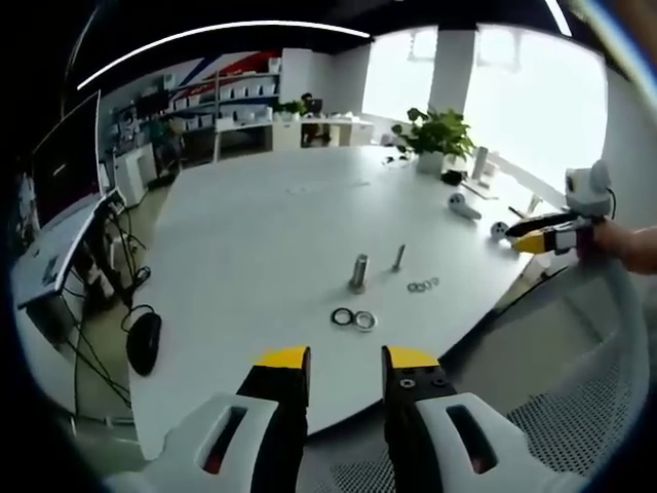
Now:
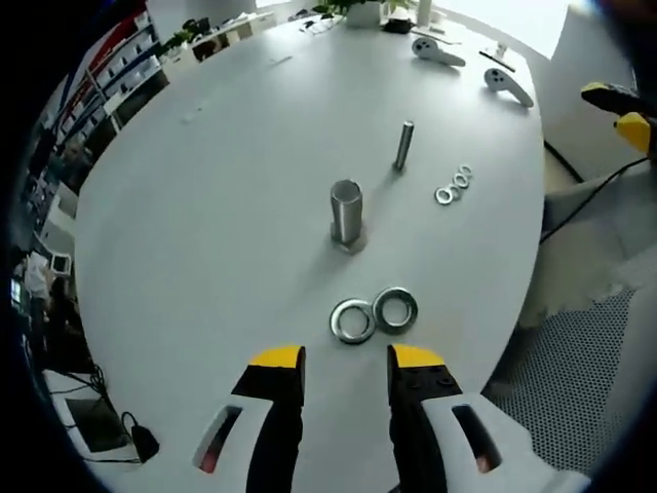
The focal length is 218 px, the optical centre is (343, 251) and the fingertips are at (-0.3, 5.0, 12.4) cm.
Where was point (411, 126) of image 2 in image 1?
[404, 244]
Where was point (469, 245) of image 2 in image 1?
[417, 313]
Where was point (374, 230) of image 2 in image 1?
[371, 288]
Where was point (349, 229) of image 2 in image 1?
[359, 276]
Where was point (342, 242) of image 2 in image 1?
[353, 285]
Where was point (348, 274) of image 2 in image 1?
[349, 300]
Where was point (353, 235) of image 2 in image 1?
[359, 281]
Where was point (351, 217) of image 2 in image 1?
[361, 269]
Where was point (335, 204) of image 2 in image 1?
[357, 264]
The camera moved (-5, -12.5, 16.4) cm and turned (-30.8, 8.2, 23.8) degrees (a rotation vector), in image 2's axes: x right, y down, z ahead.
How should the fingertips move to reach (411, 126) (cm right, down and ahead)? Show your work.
In image 1: (404, 244)
Lens distortion: too large to triangulate
Depth by eye: about 14.8 cm
Right of the camera: about 5.4 cm
Down from the camera: about -10.0 cm
Offset = (right, down, depth) - fingertips = (5.4, -10.0, 14.8) - (-0.3, 5.0, 12.4) = (5.7, -15.0, 2.4) cm
Between the fingers? no
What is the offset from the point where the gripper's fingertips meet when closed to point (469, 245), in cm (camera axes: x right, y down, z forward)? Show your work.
In image 1: (417, 313)
Lens distortion: noticeable, but triangulation still works here
With the camera's turn undone = (417, 313) rotated by (30.8, -8.2, -23.8) degrees = (379, 167)
Shift in x = 379 - 469 = -90 px
Pixels from centre = 379 - 343 = 36 px
Depth = (focal length * move right - pixels from centre * move ahead) / shift = (218 * (-5) - 36 * 16.4) / (-90) = (-1090 - 590.4) / (-90) = -1680.4 / (-90) = 18.7 cm
Right of the camera: about 12.3 cm
Down from the camera: about -0.5 cm
Offset = (right, down, depth) - fingertips = (12.3, -0.5, 18.7) - (-0.3, 5.0, 12.4) = (12.6, -5.5, 6.3) cm
Between the fingers? no
